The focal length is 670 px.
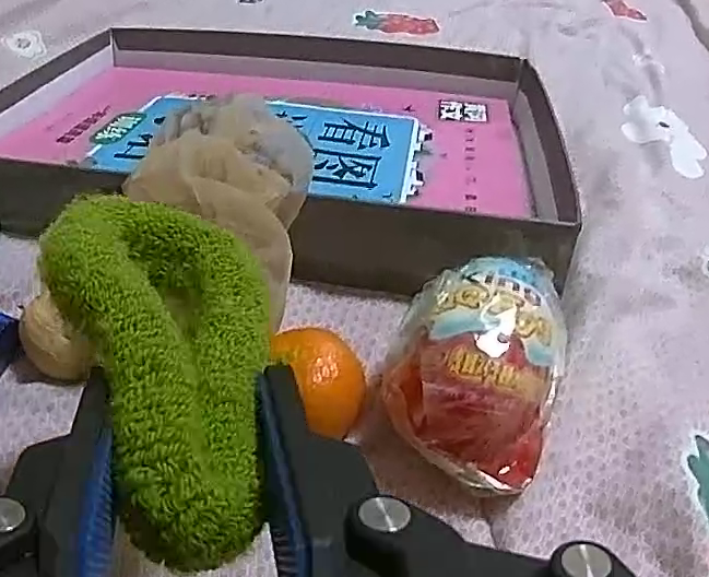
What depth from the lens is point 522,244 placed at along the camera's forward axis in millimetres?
247

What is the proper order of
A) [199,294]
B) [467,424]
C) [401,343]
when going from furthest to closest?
[401,343], [467,424], [199,294]

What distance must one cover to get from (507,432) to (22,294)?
0.619 feet

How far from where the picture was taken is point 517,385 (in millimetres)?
181

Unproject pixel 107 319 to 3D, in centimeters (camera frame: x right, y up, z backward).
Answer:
(-4.2, -0.6, -10.9)

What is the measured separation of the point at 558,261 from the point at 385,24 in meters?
0.381

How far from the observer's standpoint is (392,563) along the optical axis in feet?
0.255

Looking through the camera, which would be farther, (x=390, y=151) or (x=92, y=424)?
(x=390, y=151)

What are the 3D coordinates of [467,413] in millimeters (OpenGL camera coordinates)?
(31, -34, -180)

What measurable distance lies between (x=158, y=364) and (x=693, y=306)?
25.1cm

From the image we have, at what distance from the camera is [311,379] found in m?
0.197

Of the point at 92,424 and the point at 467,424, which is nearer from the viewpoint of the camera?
the point at 92,424

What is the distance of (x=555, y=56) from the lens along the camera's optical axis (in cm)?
52.0

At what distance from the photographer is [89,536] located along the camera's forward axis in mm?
77

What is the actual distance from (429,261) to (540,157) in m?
0.121

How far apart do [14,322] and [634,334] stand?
235 millimetres

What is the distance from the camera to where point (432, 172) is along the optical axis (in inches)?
13.30

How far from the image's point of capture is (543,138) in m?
0.344

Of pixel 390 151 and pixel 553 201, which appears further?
pixel 390 151

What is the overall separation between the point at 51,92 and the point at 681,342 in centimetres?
38.1

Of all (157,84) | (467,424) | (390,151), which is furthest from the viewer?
(157,84)

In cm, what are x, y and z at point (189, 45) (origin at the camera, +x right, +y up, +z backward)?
(-11.4, 17.3, -44.5)

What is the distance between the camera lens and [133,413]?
97 mm
